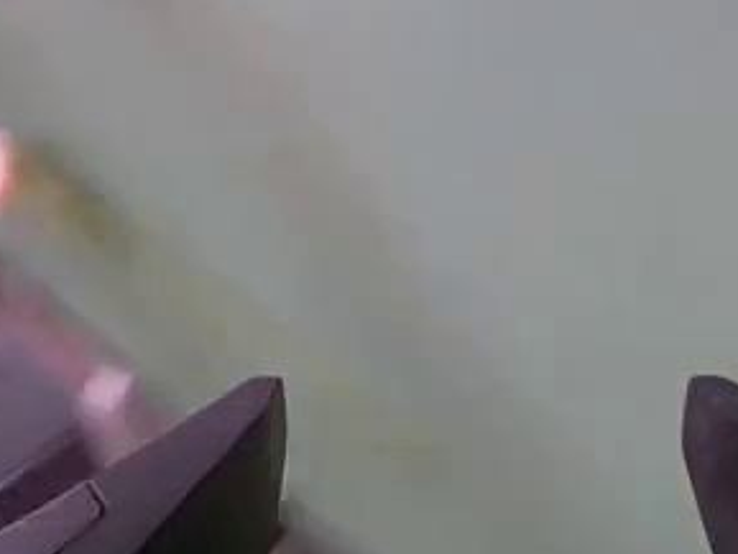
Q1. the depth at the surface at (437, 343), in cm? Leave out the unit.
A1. 32.6

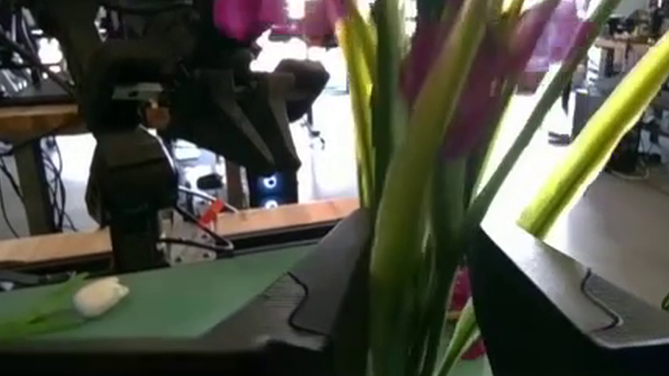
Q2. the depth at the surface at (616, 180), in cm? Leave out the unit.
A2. 322.1

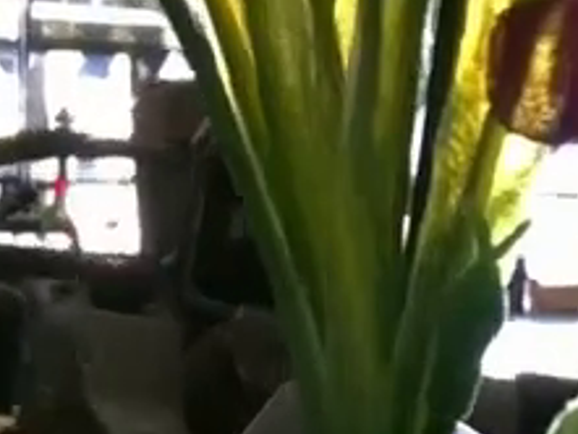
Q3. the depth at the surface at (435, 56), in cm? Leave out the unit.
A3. 8.0

